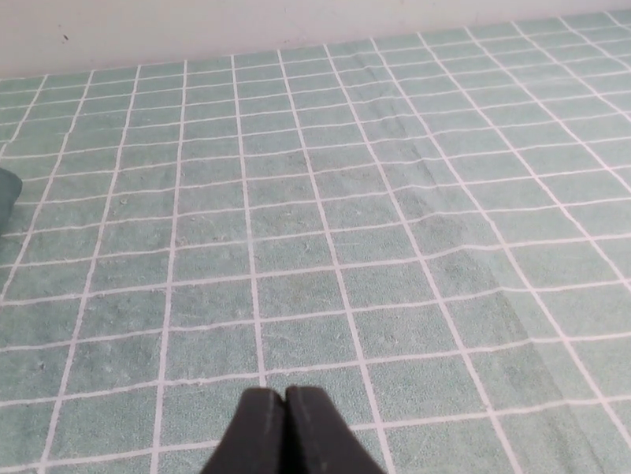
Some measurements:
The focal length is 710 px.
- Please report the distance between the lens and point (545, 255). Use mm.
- around 415 mm
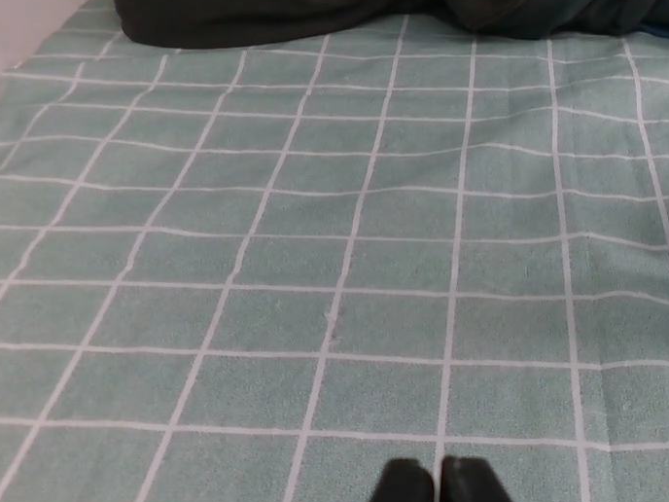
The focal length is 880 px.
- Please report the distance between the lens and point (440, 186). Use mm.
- around 429 mm
